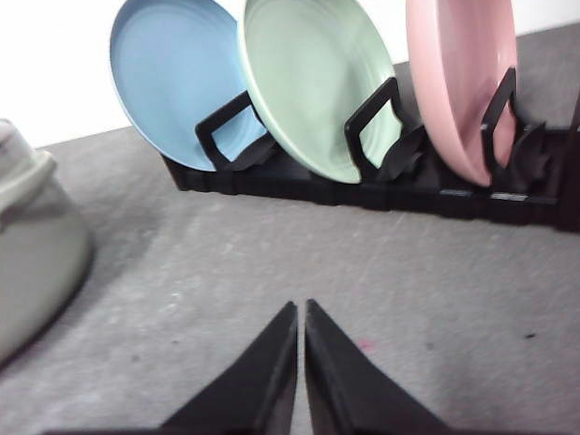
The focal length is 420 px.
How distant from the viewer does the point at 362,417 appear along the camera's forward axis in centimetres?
7.0

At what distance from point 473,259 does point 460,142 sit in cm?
8.5

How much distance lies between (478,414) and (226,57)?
0.455 meters

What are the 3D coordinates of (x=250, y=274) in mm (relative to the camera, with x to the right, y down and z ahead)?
(-32, 46, 341)

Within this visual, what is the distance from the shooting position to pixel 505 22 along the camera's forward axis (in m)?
0.362

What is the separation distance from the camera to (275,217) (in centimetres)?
40.0

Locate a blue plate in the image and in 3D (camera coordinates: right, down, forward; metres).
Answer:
(173, 79), at (-0.128, -0.152, 0.469)

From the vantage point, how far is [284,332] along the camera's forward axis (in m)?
0.103

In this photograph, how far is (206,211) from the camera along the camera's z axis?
0.447m

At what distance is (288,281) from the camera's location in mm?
322

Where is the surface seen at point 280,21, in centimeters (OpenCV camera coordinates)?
(-0.8, -16.8, 36.2)

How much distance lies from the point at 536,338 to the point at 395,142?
0.221 metres

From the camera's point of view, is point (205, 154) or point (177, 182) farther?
point (177, 182)

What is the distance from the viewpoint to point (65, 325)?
0.353m

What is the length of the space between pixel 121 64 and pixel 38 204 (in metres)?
0.164

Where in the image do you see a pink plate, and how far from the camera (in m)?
[459,73], 0.333 m

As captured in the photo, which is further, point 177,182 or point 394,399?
point 177,182

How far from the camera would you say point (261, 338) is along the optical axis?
0.101 metres

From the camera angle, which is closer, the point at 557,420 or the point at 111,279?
the point at 557,420
